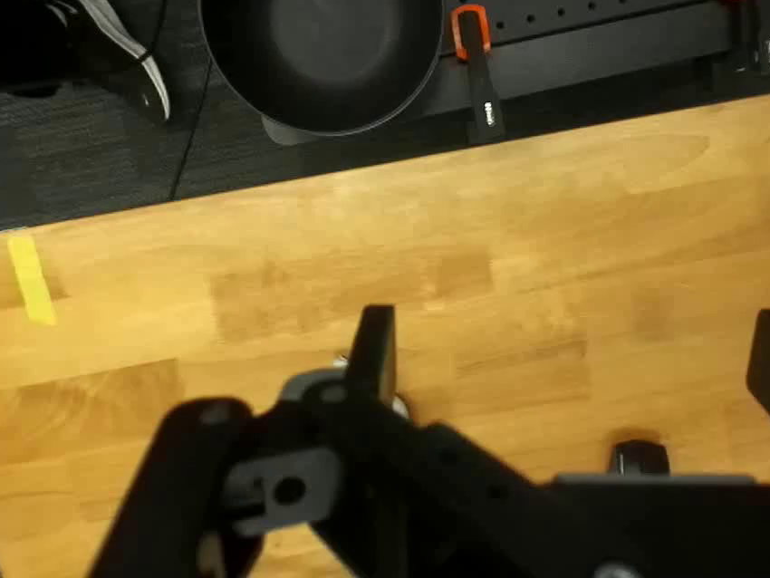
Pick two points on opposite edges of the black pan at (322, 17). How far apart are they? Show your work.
Physical size ≈ 21.2 cm
Edge pixels: (204, 30), (443, 30)
Size in the image = 443 − 204 = 239 px
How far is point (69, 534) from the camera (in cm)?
68.3
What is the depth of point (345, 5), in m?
0.65
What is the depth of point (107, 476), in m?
0.68
